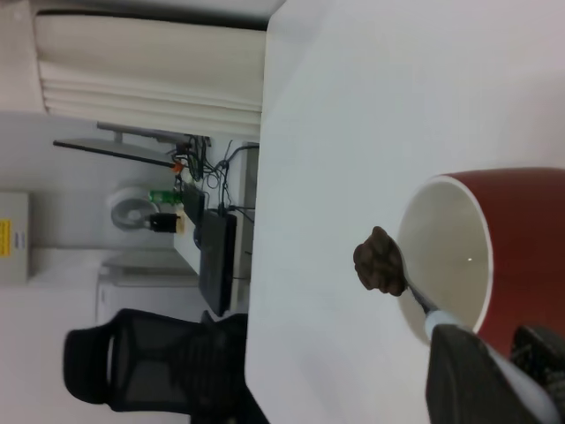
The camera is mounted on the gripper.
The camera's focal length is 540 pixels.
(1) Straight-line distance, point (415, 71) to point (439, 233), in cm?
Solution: 20.2 centimetres or so.
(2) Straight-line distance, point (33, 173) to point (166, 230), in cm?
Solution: 77.3 centimetres or so.
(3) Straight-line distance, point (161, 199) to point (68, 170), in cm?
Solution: 59.7 centimetres or so.
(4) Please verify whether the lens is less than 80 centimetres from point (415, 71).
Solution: Yes
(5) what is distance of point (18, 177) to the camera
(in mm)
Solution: About 2624 millimetres from the camera.
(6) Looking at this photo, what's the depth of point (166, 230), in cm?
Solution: Depth: 241.9 centimetres.
